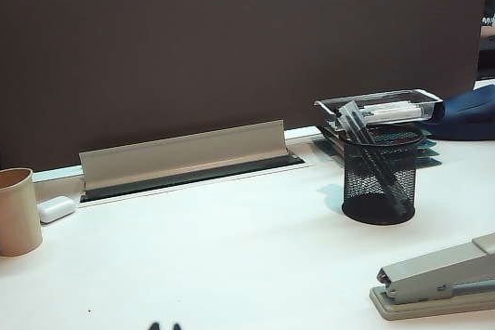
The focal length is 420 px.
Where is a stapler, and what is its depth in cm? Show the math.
Position in the image: (446, 281)
Endpoints: (431, 253), (437, 314)
Size in pixels = √((437 - 431)² + (314 - 253)²) = 61 px
Real size ≈ 4.9 cm
Distance from the camera = focal length · real size / size in pixels = 420 · 4.9 / 61 = 33.7 cm
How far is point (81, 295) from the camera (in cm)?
43.7
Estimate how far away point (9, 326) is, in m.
0.403
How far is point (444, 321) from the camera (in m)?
0.343
